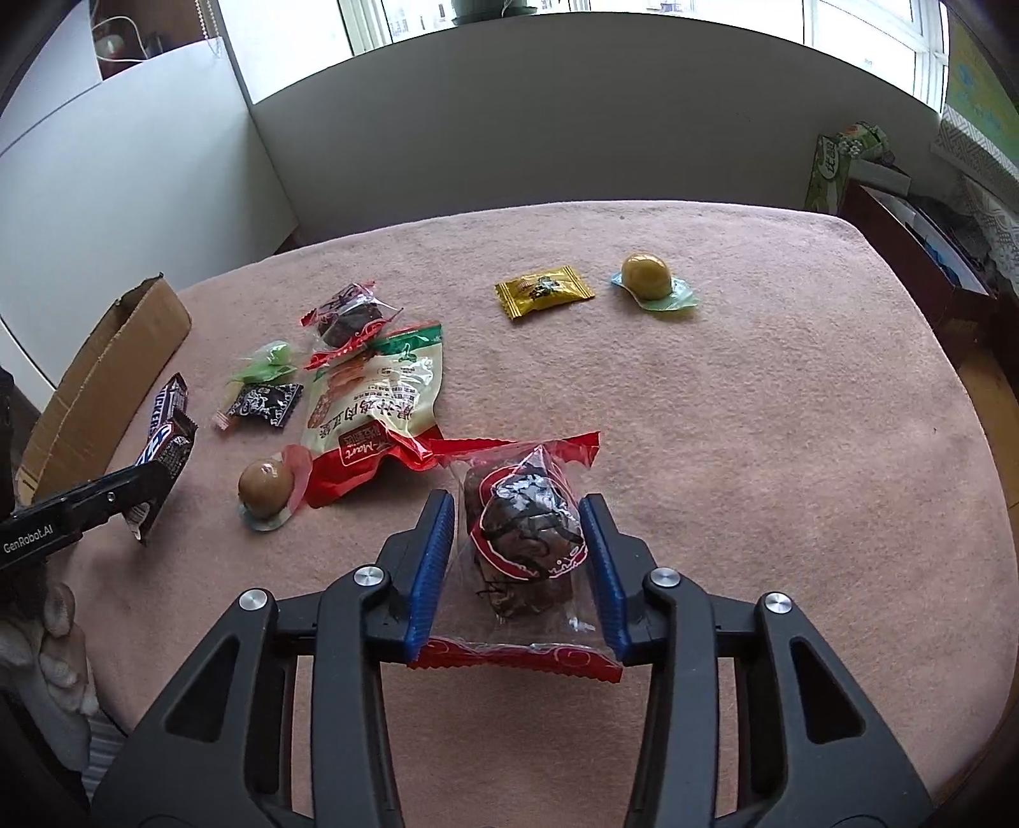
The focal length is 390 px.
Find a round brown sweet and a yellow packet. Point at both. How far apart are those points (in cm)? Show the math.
Round brown sweet: at (267, 481), depth ≈ 14.6 cm
Yellow packet: at (535, 292), depth ≈ 20.1 cm
Offset across the image ≈ 15.2 cm
Depth offset = 20.1 - 14.6 = 5.5 cm
Straight-line distance = √(offset across the image² + depth offset²) = √(15.2² + 5.5²) = 16.2 cm
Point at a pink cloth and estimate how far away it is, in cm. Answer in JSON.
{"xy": [794, 438], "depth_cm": 13.4}
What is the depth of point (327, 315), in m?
0.183
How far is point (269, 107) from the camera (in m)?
0.497
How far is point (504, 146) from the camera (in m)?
0.599
